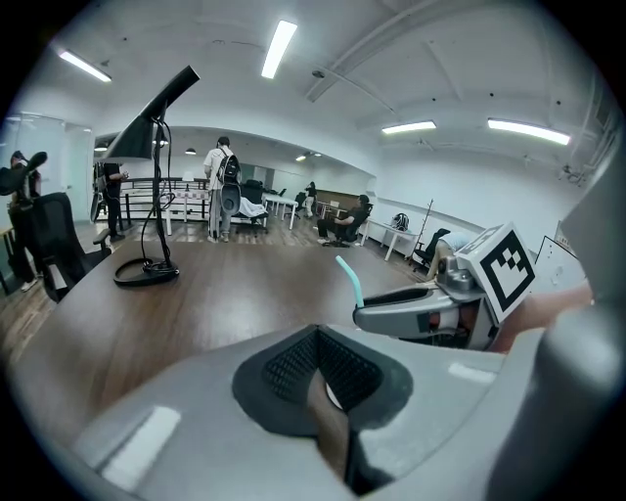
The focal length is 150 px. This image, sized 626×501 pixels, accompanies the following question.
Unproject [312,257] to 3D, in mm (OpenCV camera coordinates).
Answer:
(-8, 24, 596)

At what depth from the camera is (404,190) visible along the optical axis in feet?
11.077

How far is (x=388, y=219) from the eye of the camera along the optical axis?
12.696ft

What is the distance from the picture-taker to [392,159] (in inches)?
139.24

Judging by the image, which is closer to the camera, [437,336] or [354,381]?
[354,381]

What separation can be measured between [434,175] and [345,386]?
4270 millimetres

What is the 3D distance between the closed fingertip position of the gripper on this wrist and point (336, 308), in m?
0.258

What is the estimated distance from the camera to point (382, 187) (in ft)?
12.907

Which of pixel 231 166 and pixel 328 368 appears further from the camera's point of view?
pixel 231 166

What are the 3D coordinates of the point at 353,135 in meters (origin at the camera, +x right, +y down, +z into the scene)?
(1.029, -3.070, 3.236)

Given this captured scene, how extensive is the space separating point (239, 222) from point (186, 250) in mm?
2830

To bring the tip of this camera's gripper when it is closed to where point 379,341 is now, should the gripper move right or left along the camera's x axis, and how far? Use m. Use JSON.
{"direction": "right", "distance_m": 0.027}

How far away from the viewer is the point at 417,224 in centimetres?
318.9

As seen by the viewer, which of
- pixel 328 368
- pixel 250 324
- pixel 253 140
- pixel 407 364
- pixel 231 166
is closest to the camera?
pixel 407 364

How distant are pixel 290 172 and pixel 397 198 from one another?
3.495m

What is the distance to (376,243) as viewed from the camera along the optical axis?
4.211m

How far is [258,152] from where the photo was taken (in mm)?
4056

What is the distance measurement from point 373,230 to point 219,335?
182.40 inches

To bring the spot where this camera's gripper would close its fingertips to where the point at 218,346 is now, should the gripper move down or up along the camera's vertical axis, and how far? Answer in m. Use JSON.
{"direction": "down", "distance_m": 0.101}

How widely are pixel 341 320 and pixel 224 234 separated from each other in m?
2.404

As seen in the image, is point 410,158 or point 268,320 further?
point 410,158

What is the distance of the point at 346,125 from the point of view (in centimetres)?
305.5

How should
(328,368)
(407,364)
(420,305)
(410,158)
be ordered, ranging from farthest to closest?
(410,158) → (420,305) → (328,368) → (407,364)

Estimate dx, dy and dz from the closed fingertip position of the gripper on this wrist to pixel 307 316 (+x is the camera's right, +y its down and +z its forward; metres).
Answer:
(-0.023, 0.088, 0.198)

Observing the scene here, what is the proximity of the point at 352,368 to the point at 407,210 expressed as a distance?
423.9cm

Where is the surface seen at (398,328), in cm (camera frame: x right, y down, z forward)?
(8.2, 7.5, 12.4)

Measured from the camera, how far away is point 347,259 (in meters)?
0.655
